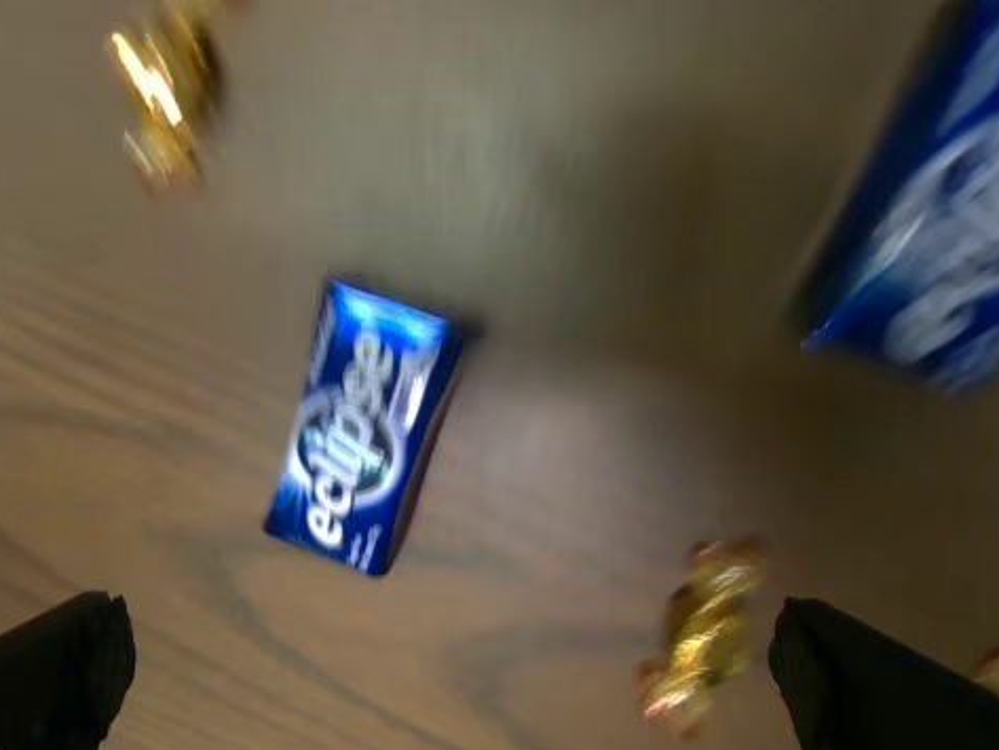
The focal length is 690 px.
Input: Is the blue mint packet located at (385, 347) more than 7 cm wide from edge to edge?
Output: No.
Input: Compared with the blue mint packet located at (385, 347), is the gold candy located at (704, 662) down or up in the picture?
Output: Down.
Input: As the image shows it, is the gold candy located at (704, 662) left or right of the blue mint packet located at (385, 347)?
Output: Right.
